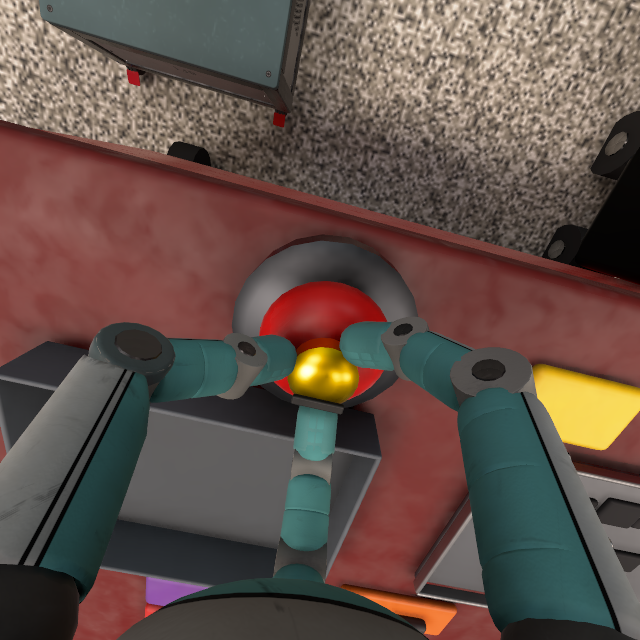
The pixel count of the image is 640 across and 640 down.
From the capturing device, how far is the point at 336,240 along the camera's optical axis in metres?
0.179

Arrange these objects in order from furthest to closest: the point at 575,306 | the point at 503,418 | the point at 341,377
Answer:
1. the point at 575,306
2. the point at 341,377
3. the point at 503,418

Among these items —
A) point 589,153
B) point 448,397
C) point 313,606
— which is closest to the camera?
point 313,606

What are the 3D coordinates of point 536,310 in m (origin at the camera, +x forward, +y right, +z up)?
(0.212, 0.149, 0.007)

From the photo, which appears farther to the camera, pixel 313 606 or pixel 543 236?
pixel 543 236

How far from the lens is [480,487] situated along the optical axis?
6.7 cm

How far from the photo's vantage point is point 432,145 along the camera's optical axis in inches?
35.82

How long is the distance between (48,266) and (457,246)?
0.284 meters

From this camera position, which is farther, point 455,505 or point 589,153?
point 589,153

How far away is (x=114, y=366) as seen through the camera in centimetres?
8.0

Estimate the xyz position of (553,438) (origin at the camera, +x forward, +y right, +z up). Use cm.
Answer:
(7.0, 5.3, -2.7)

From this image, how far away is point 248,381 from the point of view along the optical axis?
0.124 metres

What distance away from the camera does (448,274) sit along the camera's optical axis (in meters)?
0.204

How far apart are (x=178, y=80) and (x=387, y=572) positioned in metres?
1.116

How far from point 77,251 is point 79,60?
1.064m

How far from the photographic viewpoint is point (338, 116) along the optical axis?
88.8cm

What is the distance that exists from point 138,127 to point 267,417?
1.073 meters

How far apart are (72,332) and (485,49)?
112.5 centimetres

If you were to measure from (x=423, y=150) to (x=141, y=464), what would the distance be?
3.333 feet

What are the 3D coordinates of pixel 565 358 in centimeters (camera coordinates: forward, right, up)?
(22.6, 18.1, -2.8)

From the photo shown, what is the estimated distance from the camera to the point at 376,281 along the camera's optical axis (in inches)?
6.93

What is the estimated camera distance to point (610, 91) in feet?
2.772

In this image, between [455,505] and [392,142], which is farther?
[392,142]
